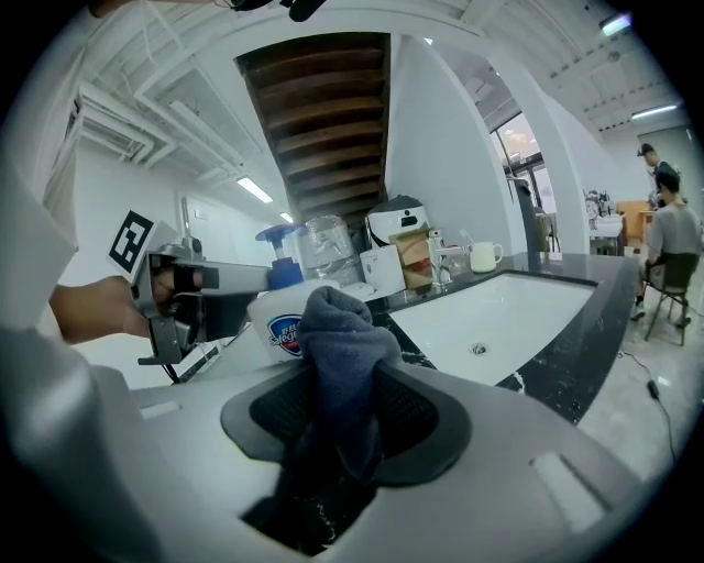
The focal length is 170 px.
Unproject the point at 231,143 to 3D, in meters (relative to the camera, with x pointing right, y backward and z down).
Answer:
(-1.394, -1.405, -1.586)

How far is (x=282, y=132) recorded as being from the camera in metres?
1.283

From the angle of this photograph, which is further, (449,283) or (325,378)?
(449,283)

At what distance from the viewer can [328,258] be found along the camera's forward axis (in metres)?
1.453

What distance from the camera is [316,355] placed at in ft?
0.303

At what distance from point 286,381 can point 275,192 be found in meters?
3.891

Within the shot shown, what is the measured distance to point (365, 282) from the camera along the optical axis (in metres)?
1.522

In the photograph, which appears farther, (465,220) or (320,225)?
(320,225)

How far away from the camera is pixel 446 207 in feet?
3.899

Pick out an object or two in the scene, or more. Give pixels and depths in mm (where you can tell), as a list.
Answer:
- cloth (338, 335): 95 mm
- labelled bottle (279, 322)

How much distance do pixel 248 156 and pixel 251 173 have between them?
0.396 metres

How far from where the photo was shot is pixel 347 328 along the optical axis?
0.317ft

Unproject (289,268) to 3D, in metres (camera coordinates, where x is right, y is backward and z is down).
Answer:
(-0.051, -0.138, -0.007)

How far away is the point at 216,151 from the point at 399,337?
8.161 feet

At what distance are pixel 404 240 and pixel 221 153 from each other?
230.5cm

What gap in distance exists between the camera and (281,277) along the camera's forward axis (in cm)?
13.5

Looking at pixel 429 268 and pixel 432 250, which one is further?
pixel 429 268

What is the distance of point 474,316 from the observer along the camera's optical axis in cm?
29.4
